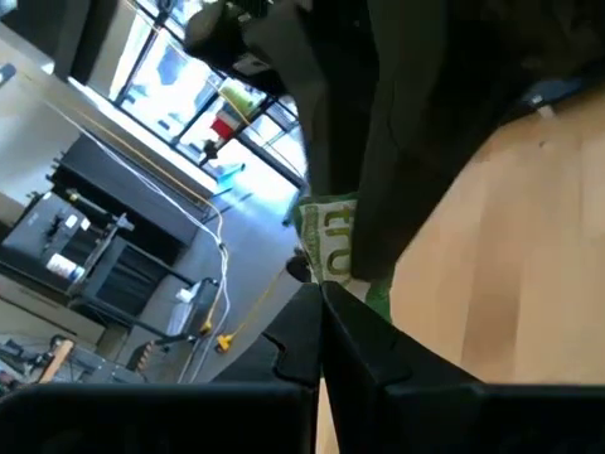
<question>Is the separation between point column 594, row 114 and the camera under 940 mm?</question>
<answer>yes</answer>
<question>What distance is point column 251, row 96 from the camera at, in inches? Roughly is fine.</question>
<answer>It's about 87 in away.</answer>
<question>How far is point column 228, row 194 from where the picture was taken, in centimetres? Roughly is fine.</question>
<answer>The depth is 462 cm.</answer>
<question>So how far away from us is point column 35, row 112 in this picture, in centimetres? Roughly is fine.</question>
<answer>382 cm, roughly.</answer>
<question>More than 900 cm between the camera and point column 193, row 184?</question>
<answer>no</answer>
